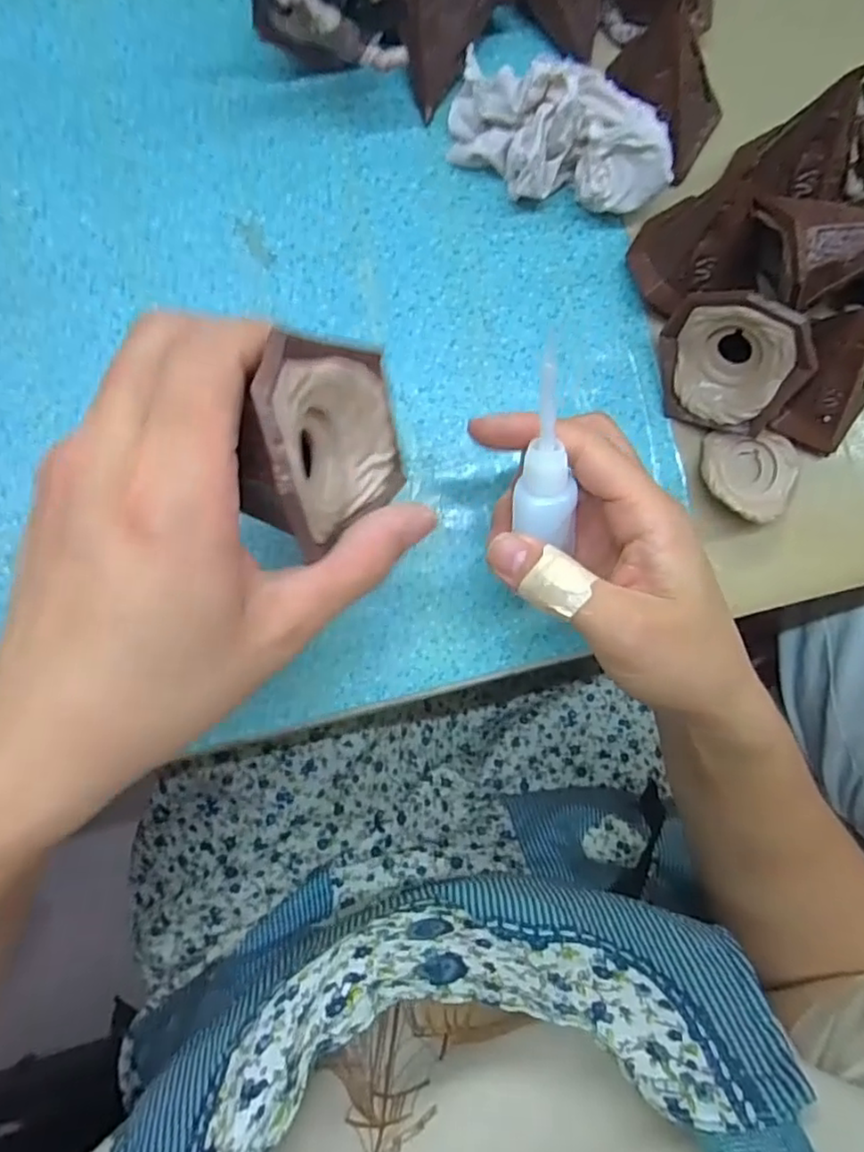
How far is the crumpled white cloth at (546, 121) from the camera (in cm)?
30.1
